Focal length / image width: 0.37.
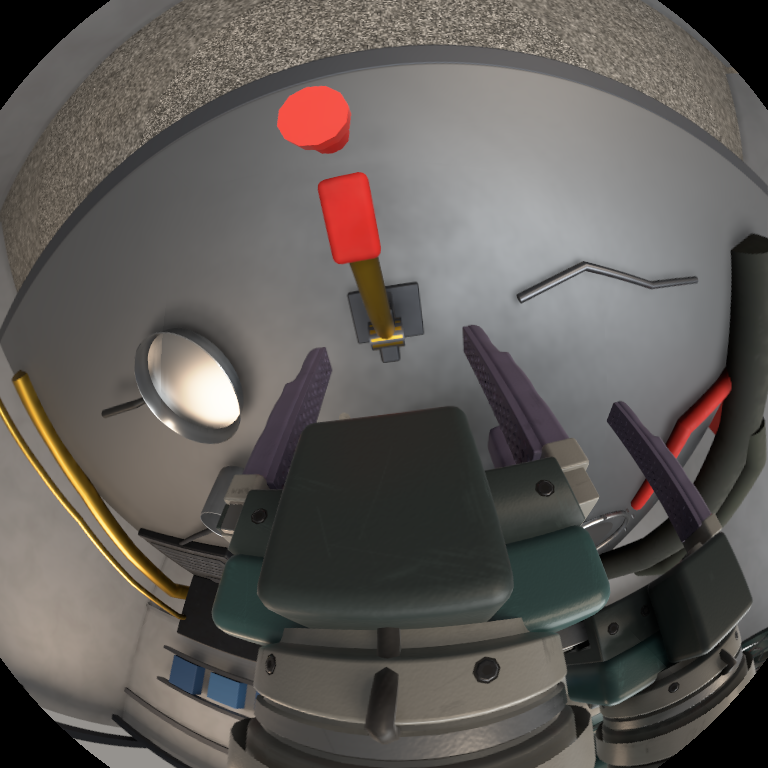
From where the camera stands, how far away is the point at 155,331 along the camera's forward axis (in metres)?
0.411

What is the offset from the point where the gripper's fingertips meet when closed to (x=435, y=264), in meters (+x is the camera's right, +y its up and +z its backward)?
(0.064, 0.143, -0.196)

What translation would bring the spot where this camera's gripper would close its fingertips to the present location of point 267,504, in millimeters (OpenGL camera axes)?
(-36, -51, 104)

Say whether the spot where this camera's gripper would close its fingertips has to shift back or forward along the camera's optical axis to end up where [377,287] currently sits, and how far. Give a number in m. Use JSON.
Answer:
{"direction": "forward", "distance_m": 0.045}

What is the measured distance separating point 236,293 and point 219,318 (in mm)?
58

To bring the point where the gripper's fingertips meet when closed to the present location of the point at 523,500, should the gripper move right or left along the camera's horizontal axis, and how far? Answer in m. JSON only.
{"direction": "right", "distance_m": 0.023}

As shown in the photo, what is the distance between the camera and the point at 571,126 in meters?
0.222

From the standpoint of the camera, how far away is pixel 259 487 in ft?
0.259

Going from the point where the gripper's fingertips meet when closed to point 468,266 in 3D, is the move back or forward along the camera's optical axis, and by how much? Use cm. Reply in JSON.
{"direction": "forward", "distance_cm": 19.6}

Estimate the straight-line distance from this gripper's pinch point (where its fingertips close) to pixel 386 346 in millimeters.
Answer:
167

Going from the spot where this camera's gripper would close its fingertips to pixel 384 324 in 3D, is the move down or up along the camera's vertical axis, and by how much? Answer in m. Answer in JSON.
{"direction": "up", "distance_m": 0.036}

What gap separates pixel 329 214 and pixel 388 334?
0.577ft

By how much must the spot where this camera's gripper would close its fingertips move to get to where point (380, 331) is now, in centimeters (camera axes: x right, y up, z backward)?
(-1.0, 3.4, -12.6)

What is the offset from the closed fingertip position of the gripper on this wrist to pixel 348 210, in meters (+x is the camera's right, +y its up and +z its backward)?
(-0.027, 0.078, 0.027)

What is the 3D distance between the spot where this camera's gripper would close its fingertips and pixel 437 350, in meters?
0.284

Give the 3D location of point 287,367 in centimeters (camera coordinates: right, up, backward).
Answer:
(-16.2, 2.8, -45.7)

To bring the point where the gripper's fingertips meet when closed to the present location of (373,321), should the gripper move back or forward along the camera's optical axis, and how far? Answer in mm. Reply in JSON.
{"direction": "forward", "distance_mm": 94}

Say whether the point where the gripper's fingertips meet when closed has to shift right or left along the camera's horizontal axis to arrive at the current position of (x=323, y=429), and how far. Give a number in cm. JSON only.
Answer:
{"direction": "left", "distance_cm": 1.8}

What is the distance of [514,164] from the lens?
0.274 meters

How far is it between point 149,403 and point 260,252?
41.6 cm
